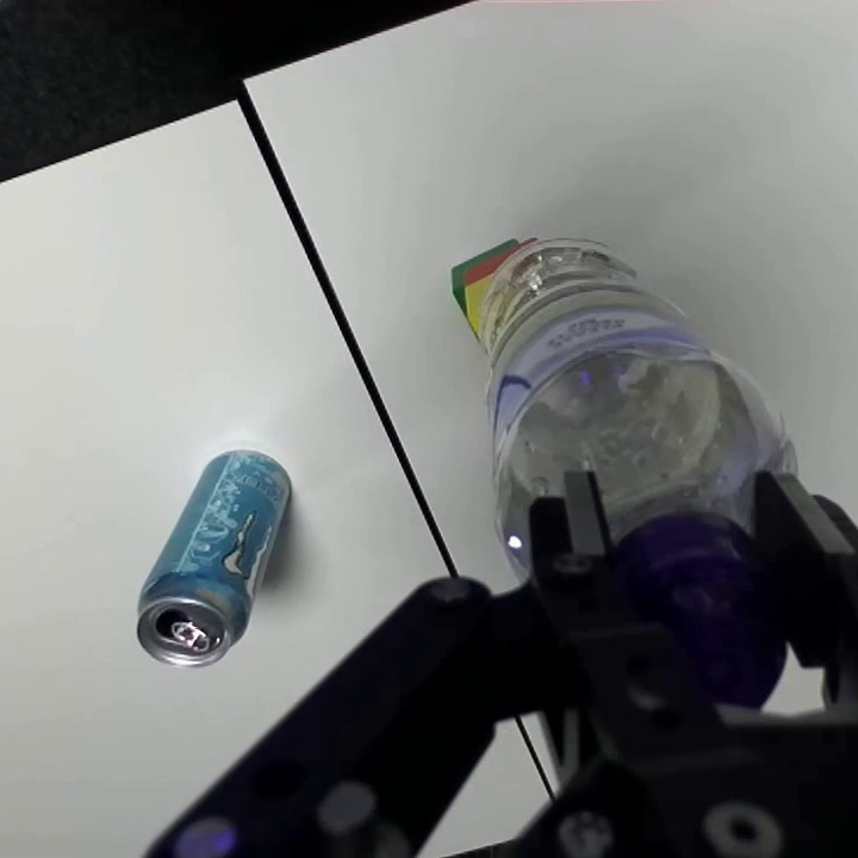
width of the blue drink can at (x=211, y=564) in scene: 59 mm.
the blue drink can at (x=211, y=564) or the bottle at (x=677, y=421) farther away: The blue drink can.
